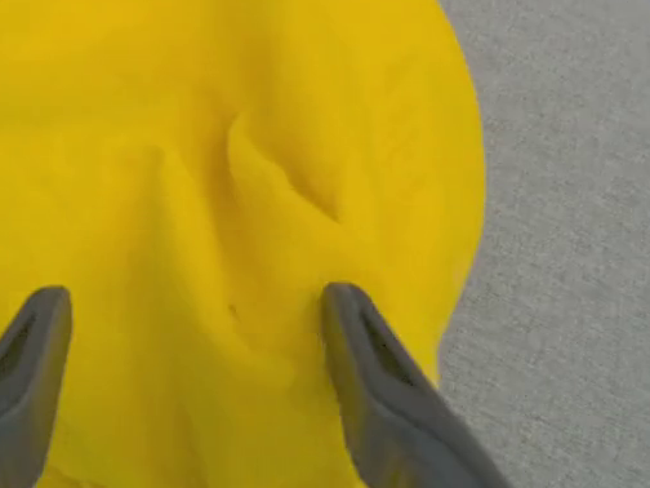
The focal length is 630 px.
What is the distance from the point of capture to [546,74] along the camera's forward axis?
23.7cm

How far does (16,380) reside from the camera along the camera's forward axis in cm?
7.7

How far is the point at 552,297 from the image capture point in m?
0.20

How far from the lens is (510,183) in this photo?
8.23 inches

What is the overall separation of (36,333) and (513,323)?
13.8 cm

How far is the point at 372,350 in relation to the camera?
95mm

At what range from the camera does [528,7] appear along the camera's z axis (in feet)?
0.82

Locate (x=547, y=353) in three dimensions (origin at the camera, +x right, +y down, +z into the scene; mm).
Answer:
(59, 30, 188)

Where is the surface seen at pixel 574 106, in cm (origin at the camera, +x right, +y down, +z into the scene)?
(8.1, -4.6, 23.4)

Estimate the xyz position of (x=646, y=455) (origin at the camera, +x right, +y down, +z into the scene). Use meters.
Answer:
(0.083, 0.056, 0.186)

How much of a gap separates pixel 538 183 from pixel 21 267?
0.16 m

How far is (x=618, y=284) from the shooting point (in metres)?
0.21

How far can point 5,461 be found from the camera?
69 millimetres

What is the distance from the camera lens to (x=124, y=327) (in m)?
0.12

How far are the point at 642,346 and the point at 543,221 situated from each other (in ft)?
0.14
